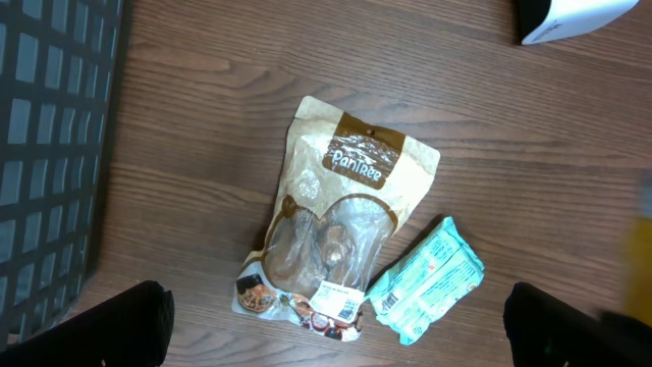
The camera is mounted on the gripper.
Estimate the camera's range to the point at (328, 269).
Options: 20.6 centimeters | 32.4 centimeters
32.4 centimeters
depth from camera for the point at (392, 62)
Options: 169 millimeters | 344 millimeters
344 millimeters
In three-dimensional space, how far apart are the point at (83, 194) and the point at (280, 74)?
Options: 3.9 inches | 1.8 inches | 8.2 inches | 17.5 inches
8.2 inches
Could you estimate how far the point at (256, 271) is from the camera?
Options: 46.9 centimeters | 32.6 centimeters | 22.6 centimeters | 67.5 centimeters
32.6 centimeters
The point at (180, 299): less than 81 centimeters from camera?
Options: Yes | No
Yes
